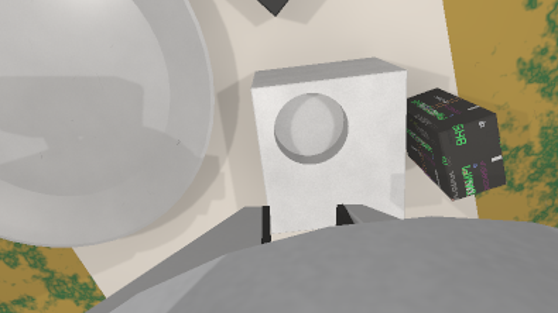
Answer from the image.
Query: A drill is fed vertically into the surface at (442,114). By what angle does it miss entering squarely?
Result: 90 degrees
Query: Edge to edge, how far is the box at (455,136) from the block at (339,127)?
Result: 1.2 cm
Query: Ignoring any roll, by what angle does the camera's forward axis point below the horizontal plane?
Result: 69 degrees
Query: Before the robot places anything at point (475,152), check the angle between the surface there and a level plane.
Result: 0 degrees
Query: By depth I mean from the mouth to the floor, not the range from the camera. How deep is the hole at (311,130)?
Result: 1.2 cm
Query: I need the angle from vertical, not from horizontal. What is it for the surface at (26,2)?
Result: 90 degrees
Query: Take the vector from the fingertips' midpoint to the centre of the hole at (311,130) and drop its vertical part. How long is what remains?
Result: 1.1 cm
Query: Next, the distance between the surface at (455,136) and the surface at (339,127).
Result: 5.4 cm
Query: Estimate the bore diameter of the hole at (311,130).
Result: 3.6 cm
